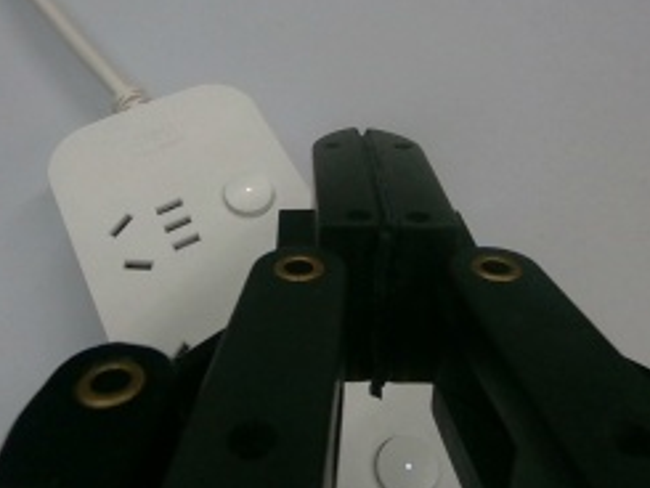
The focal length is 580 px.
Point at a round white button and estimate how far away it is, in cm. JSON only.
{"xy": [404, 457], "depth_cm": 13.7}
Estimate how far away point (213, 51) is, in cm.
24.7
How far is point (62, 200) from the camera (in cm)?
16.9
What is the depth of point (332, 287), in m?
0.074
